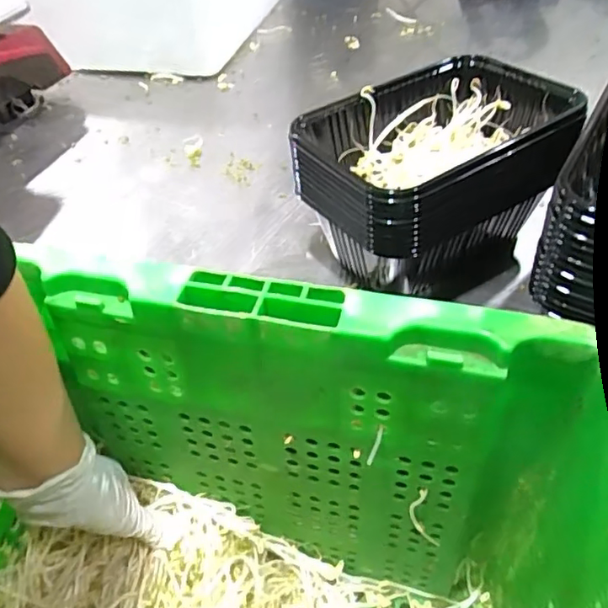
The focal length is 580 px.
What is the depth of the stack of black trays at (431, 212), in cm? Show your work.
Endpoints: (288, 133), (580, 133)
Real size ≈ 21.2 cm
Apparent size = 580 - 288 = 292 px
Depth = focal length · real size / apparent size = 580 · 21.2 / 292 = 42.1 cm
